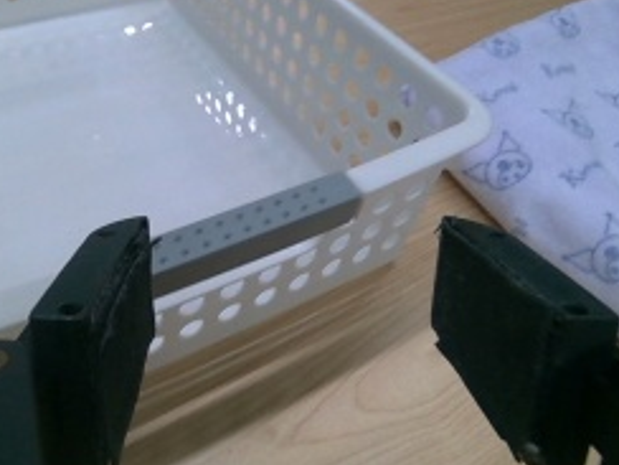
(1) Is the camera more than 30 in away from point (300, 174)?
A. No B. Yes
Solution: A. No
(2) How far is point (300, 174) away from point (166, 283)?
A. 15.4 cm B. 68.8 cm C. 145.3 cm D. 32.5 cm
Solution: A. 15.4 cm
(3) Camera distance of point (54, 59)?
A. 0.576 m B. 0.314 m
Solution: B. 0.314 m
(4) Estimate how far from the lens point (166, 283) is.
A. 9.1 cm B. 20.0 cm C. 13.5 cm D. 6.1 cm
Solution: C. 13.5 cm
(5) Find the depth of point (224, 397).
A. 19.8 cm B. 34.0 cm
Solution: A. 19.8 cm
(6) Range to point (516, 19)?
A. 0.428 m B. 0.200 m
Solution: A. 0.428 m
